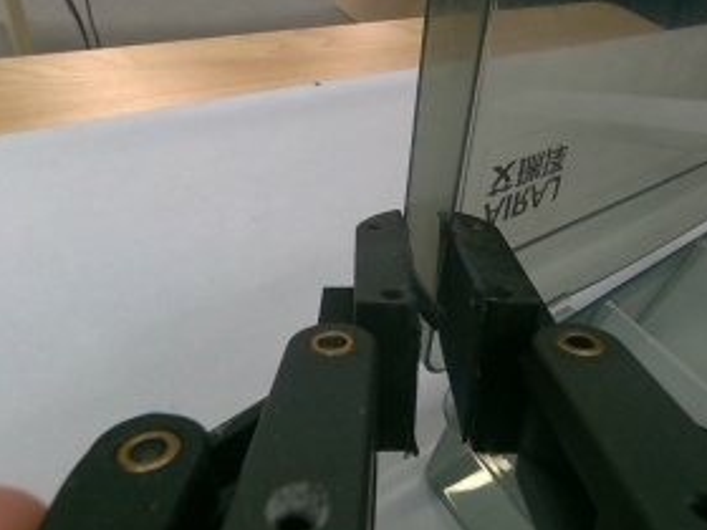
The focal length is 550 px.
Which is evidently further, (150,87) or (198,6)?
(198,6)

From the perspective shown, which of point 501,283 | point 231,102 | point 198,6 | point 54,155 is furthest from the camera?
point 198,6

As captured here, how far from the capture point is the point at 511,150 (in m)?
0.132

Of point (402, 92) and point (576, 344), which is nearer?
point (576, 344)

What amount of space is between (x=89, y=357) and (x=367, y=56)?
0.897 ft

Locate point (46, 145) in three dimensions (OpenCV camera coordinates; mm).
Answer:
(-115, -45, 205)

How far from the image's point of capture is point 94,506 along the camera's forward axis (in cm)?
5.6

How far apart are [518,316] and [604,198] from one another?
0.121m

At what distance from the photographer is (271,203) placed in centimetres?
20.2

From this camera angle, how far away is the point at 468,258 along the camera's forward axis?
0.087 metres

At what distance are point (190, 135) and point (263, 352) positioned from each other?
0.365 ft

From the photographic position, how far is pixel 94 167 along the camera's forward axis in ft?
0.659

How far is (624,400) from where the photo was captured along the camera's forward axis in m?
0.061

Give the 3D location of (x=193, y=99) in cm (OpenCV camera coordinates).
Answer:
(-8.3, -8.6, 28.3)

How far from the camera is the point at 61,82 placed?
0.274 m

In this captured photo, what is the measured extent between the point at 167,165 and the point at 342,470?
17.8 cm

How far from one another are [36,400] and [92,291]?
3.6cm

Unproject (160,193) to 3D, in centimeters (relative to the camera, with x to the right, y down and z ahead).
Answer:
(-6.9, -2.6, 19.7)

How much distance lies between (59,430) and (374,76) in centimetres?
22.4

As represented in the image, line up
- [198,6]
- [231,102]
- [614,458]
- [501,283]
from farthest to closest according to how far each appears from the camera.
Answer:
[198,6], [231,102], [501,283], [614,458]

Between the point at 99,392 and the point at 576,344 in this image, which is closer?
the point at 576,344

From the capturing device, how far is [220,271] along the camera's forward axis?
17.5 centimetres

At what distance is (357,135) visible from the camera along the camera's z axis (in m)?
0.245
